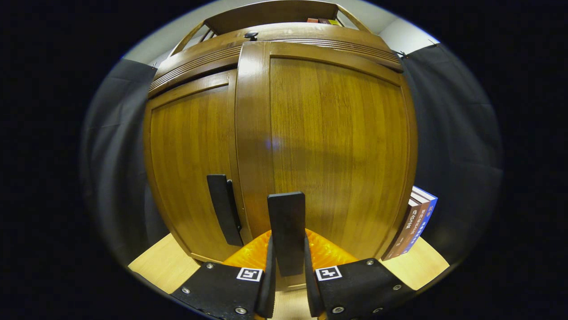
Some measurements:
From where the picture was taken, point (279, 218) is about 11 centimetres away.
In this image, the depth of point (223, 231) is roughly 20 centimetres.
Between point (395, 209) and point (357, 82), the nearer to the camera turns out to be point (357, 82).
Subtracting the depth of point (255, 163) from that of point (167, 120) gives 5 centimetres.
Measured point to point, point (279, 218) and point (167, 120) are 28 centimetres apart.
Measured from the camera, point (217, 251) is 26 centimetres away.
Between point (357, 82) and point (223, 231), the distance is 34 centimetres.
